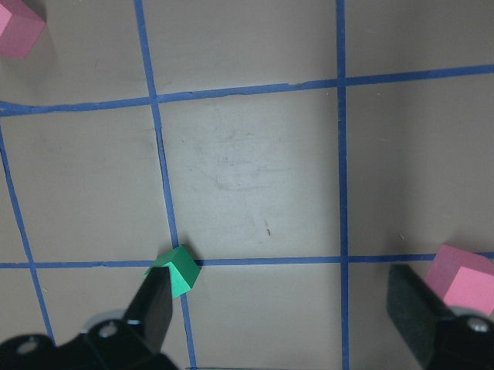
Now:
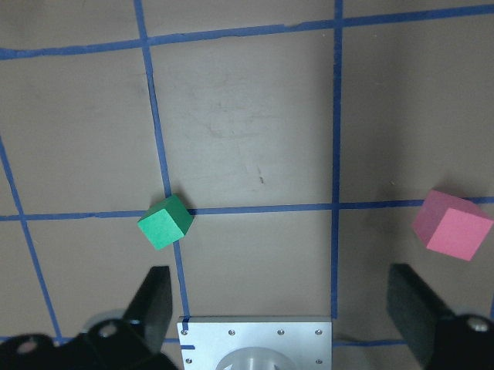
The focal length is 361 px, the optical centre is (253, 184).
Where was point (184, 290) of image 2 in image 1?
[190, 342]
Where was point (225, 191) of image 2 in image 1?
[232, 243]
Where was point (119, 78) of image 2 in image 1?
[129, 133]
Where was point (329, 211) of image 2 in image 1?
[338, 264]
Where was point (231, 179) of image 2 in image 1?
[238, 231]
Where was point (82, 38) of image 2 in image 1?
[95, 96]
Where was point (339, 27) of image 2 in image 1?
[342, 86]
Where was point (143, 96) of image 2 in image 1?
[151, 151]
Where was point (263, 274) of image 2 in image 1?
[271, 326]
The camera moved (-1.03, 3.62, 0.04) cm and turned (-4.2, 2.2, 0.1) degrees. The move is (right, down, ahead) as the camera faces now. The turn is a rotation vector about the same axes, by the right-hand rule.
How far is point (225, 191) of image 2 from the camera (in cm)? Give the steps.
Same point in image 1: (232, 243)
Lens distortion: small
With the camera's turn undone = (232, 243) rotated by (4.2, -2.2, -0.1) degrees = (218, 216)
Disparity in y = 216 - 191 = 25 px
Pixels from centre = 216 - 184 = 32 px
Depth = (focal length * move down - pixels from centre * move ahead) / disparity = (361 * 3.62 - 32 * 0.04) / 25 = (1306.82 - 1.28) / 25 = 1305.54 / 25 = 52.2 cm
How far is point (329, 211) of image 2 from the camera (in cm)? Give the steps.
Same point in image 1: (338, 264)
Lens distortion: small
With the camera's turn undone = (338, 264) rotated by (4.2, -2.2, -0.1) degrees = (323, 236)
Disparity in y = 236 - 211 = 25 px
Pixels from centre = 236 - 184 = 52 px
Depth = (focal length * move down - pixels from centre * move ahead) / disparity = (361 * 3.62 - 52 * 0.04) / 25 = (1306.82 - 2.08) / 25 = 1304.74 / 25 = 52.2 cm
